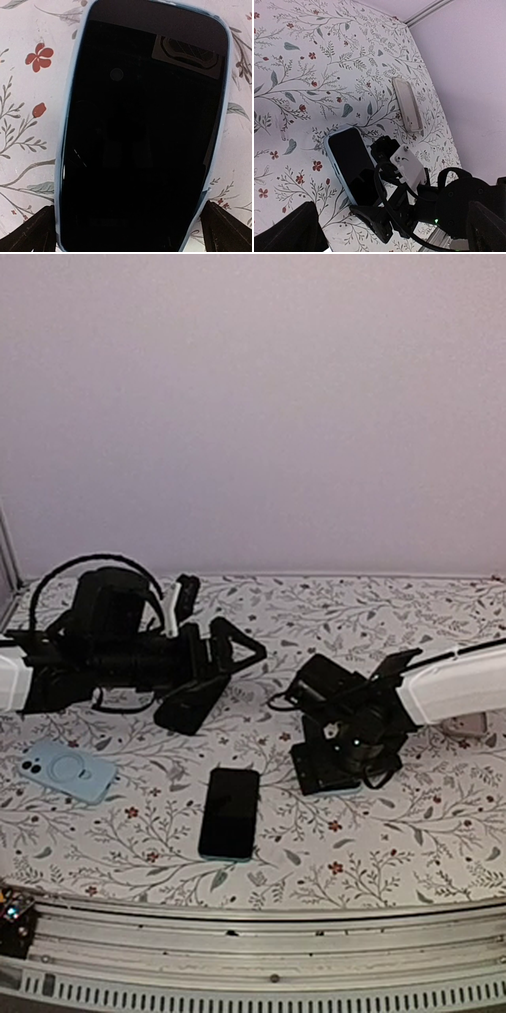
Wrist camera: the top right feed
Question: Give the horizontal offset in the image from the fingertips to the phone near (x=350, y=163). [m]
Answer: 0.067 m to the left

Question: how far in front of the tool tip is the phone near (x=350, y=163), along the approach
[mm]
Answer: about 169 mm

